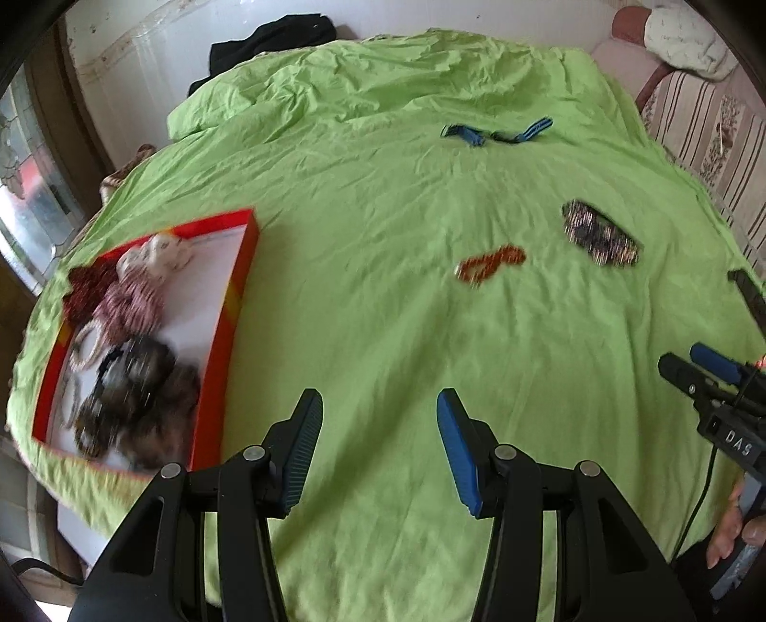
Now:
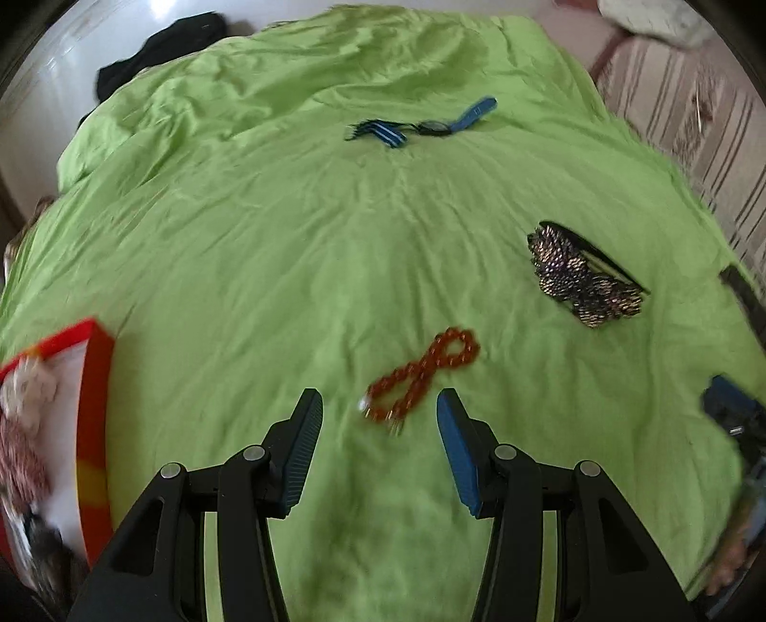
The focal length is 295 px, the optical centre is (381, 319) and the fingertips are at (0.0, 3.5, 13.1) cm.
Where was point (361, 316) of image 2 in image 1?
[456, 230]
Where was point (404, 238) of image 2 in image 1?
[484, 196]
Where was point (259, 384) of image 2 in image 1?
[390, 254]
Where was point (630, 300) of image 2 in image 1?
[628, 247]
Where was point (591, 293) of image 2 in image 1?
[600, 238]
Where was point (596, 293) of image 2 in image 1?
[603, 238]
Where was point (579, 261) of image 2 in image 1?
[592, 219]
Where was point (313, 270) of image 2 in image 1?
[425, 205]
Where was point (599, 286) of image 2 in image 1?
[605, 233]
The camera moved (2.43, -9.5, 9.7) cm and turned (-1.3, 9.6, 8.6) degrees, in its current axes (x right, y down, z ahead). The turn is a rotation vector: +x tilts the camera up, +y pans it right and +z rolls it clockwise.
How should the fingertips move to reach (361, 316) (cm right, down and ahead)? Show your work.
Match in image 1: (456, 230)
Lens distortion: too large to triangulate
Depth ≈ 17.0 cm
Right of the camera = (x − centre x) × depth / focal length = (361 − 381) × 17.0 / 295 = -1.2 cm
Down from the camera = (y − centre y) × depth / focal length = (316 − 319) × 17.0 / 295 = -0.2 cm
Offset = (right, down, depth) − fingertips = (-1.2, -0.2, 17.0) − (0.0, 3.5, 13.1) = (-1.2, -3.7, 3.9) cm
Between the fingers? no
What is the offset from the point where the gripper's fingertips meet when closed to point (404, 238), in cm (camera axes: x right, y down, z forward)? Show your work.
Match in image 1: (484, 196)
Lens distortion: too large to triangulate
Depth ≈ 20.4 cm
Right of the camera ≈ 1.7 cm
Down from the camera ≈ -5.8 cm
Offset = (right, down, depth) − fingertips = (1.7, -5.8, 20.4) − (0.0, 3.5, 13.1) = (1.7, -9.3, 7.3) cm
Between the fingers? no
